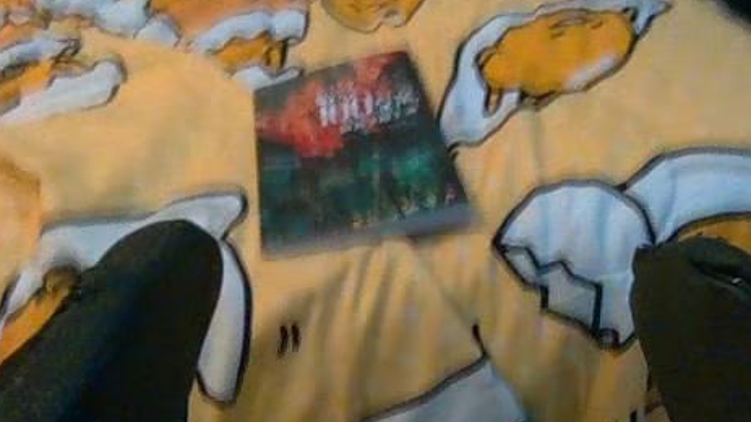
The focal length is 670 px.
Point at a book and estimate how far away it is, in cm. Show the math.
Pixel: (354, 150)
Endpoints: (258, 161), (442, 139)
Size in pixels = √((442 - 258)² + (161 - 139)²) = 185 px
Real size ≈ 13.7 cm
Distance = focal length × real size / size in pixels = 670 × 13.7 / 185 = 49.6 cm
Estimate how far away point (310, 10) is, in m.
0.699
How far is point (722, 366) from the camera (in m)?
0.078
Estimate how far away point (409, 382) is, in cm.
42.0
